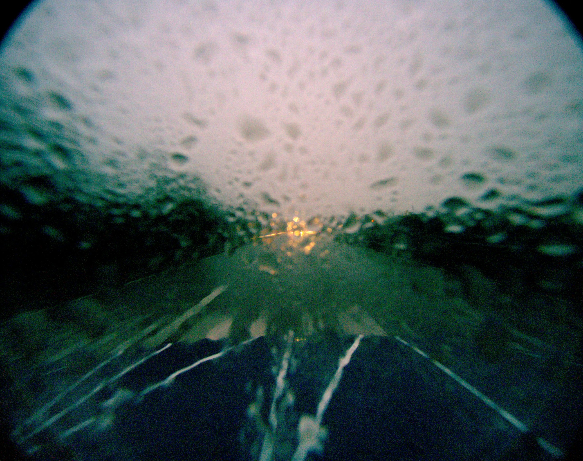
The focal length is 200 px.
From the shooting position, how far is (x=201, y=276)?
815cm

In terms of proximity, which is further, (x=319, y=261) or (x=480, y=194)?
(x=319, y=261)

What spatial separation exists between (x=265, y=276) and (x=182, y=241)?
1340 cm

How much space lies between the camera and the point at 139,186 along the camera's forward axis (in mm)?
35653

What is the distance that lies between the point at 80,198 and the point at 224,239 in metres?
17.3

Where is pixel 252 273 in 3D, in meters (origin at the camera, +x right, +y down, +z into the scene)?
(-1.64, 1.66, 8.27)

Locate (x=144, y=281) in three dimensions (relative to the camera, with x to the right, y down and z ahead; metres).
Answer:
(-5.64, 1.83, 7.77)

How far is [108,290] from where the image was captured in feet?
21.7

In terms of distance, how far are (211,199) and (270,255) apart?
12516 mm

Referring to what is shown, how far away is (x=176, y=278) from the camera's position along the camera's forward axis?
26.5 feet

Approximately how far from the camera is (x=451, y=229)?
1047 inches

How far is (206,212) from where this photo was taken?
2290cm

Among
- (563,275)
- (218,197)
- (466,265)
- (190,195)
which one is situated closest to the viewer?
(563,275)

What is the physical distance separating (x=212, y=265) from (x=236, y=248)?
12118 mm

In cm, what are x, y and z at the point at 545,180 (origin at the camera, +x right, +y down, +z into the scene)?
(220, -45, 178)

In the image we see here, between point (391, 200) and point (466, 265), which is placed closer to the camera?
point (391, 200)

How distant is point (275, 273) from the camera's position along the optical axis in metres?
8.28

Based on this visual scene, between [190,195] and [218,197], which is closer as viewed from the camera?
[190,195]

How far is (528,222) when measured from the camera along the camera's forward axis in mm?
18131

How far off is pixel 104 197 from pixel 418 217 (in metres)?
48.4

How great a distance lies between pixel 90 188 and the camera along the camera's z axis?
998 inches

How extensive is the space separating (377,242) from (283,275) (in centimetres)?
1004

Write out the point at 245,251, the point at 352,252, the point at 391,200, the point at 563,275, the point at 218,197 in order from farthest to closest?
the point at 218,197 > the point at 245,251 > the point at 352,252 > the point at 563,275 > the point at 391,200
